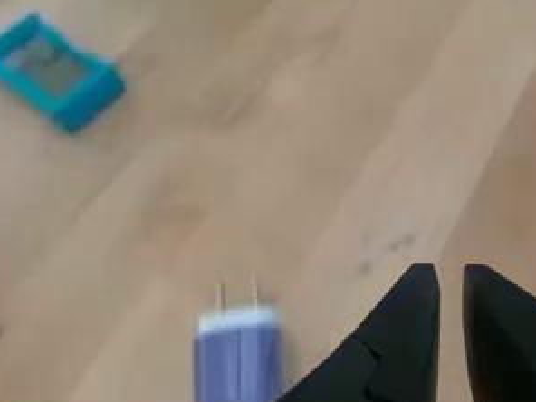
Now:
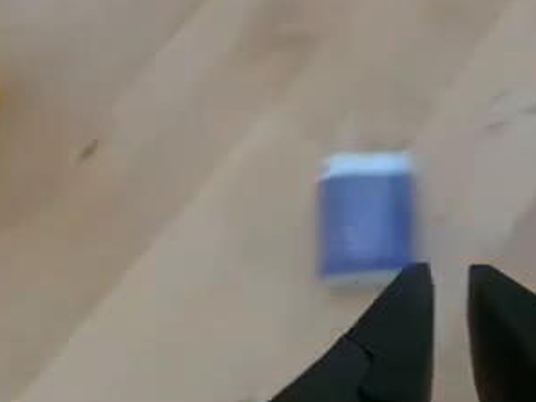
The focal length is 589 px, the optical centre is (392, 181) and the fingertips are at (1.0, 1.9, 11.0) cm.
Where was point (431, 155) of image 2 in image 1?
[304, 301]
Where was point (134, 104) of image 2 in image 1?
[37, 287]
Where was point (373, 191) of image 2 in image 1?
[245, 344]
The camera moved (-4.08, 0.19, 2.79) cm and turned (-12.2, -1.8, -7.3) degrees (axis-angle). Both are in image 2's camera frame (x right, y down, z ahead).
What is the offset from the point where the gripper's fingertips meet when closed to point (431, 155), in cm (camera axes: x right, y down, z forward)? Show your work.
In image 1: (304, 301)
Lens distortion: small
With the camera's turn undone = (304, 301) rotated by (12.2, 1.8, 7.3) degrees = (318, 163)
Shift in x = 318 - 431 = -113 px
Pixels from centre = 318 - 392 = -74 px
Depth = (focal length · move right - pixels from centre · move ahead) / shift = (589 · (-4.08) - (-74) · 2.79) / (-113) = (-2403.12 - (-206.46)) / (-113) = -2196.66 / (-113) = 19.4 cm
Right of the camera = (x - centre x) · depth / focal length = (431 - 392) · 19.4 / 589 = 1.3 cm
Down from the camera = (y - centre y) · depth / focal length = (155 - 181) · 19.4 / 589 = -0.9 cm
Offset = (right, down, depth) - fingertips = (1.3, -0.9, 19.4) - (1.0, 1.9, 11.0) = (0.3, -2.8, 8.4) cm
Between the fingers? no
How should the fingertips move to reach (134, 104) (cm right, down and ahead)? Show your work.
In image 1: (37, 287)
Lens distortion: small
With the camera's turn undone = (37, 287) rotated by (12.2, 1.8, 7.3) degrees = (62, 117)
Shift in x = 62 - 134 = -72 px
Pixels from centre = 62 - 392 = -330 px
Depth = (focal length · move right - pixels from centre · move ahead) / shift = (589 · (-4.08) - (-330) · 2.79) / (-72) = (-2403.12 - (-920.7)) / (-72) = -1482.42 / (-72) = 20.6 cm
Right of the camera = (x - centre x) · depth / focal length = (134 - 392) · 20.6 / 589 = -9.0 cm
Down from the camera = (y - centre y) · depth / focal length = (104 - 181) · 20.6 / 589 = -2.7 cm
Offset = (right, down, depth) - fingertips = (-9.0, -2.7, 20.6) - (1.0, 1.9, 11.0) = (-10.0, -4.6, 9.6) cm
Between the fingers? no
